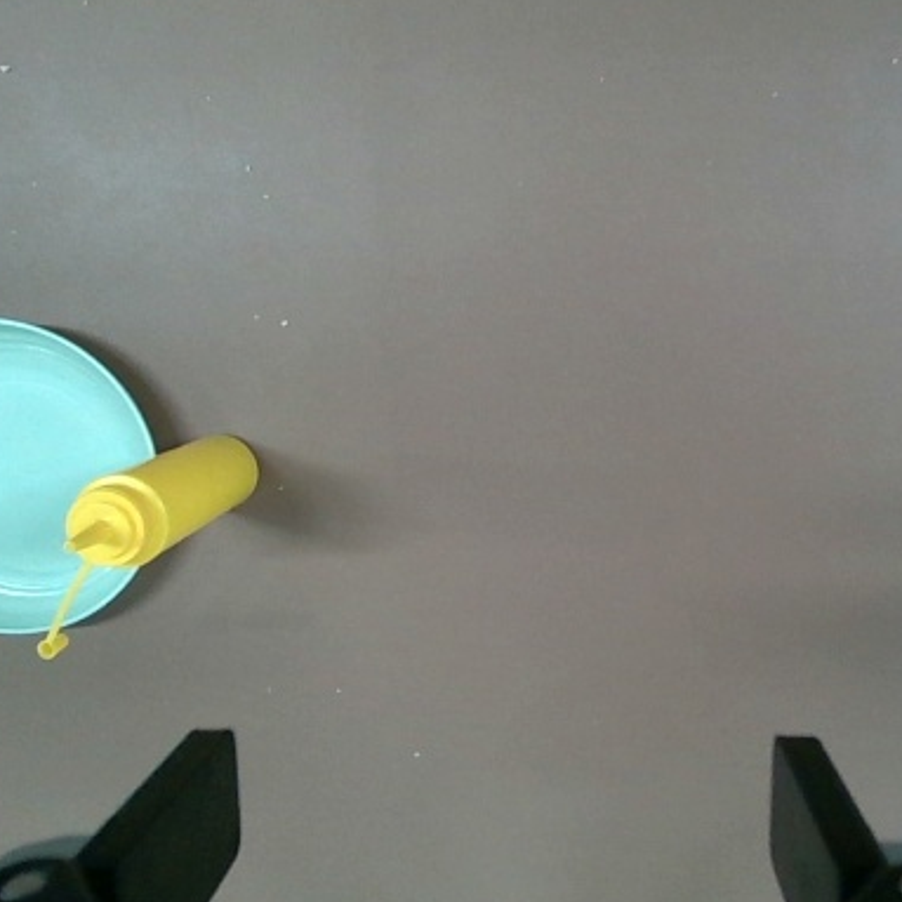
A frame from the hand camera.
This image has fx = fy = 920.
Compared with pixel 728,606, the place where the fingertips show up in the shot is lower.
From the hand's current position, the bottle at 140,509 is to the left.
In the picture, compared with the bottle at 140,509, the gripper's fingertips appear lower.
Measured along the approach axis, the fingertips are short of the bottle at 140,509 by 27.2 centimetres.
